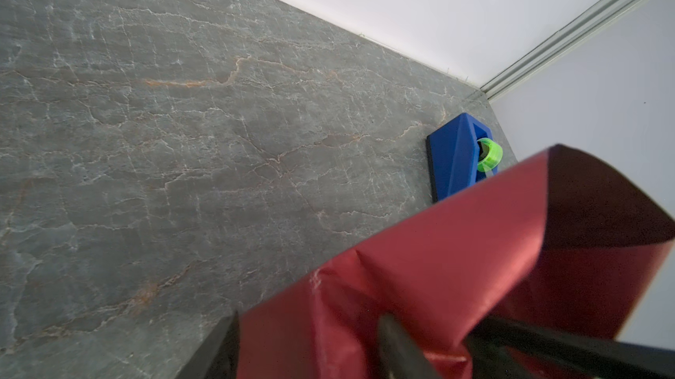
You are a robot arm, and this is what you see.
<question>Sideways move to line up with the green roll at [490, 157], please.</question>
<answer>For the green roll at [490, 157]: 9.8 inches to the right.</answer>
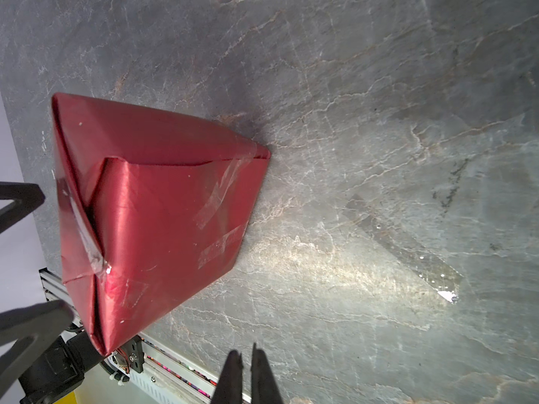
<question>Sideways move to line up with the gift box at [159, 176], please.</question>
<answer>For the gift box at [159, 176]: 1.7 inches to the left.</answer>
